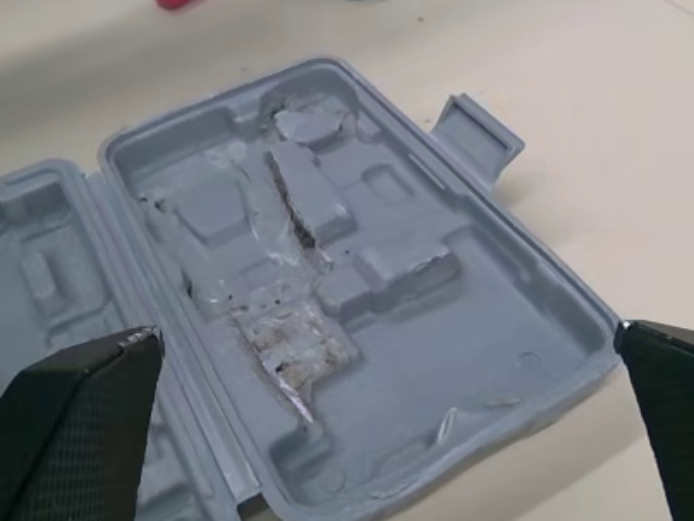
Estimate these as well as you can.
Tell me the distance between pixel x=170, y=241 and pixel x=11, y=435. Answer in millimetres. No need to be exact. Format: JSON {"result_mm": 206}
Tell me the distance between pixel x=323, y=444 and pixel x=459, y=136. Answer in millimetres. No need to be exact. Format: JSON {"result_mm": 130}
Tell me the distance between pixel x=330, y=232 and pixel x=237, y=502. Answer in millimetres. No need to be exact. Format: JSON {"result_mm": 110}
If I'm looking through this camera, how far away is pixel x=11, y=435 (millimetres)? No need to be exact. Format: JSON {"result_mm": 66}
So how far away from us is pixel x=459, y=136 in this picture (millimetres)? No need to be exact. Format: JSON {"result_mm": 265}
delta depth pixel x=253, y=143 vs pixel x=323, y=444 (millimetres)? No need to be exact. Format: JSON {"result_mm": 103}
What distance is pixel x=330, y=232 from the camera at (millimetres)? No need to be exact. Format: JSON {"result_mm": 259}
